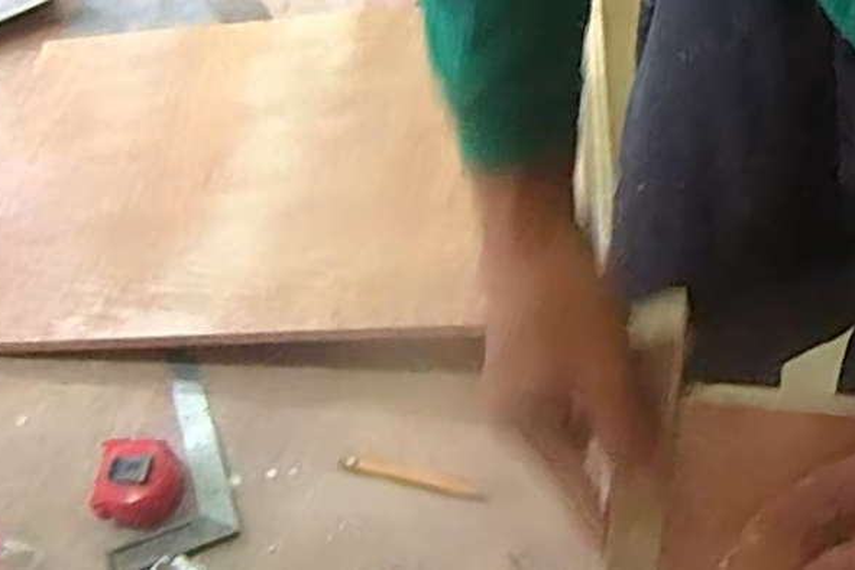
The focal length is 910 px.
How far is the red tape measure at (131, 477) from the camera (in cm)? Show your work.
Edges: (93, 483), (186, 483)
True size ≈ 7.5 cm
Size in the image = 186 - 93 = 93 px
Distance = focal length * true size / size in the image = 910 * 7.5 / 93 = 73.4 cm
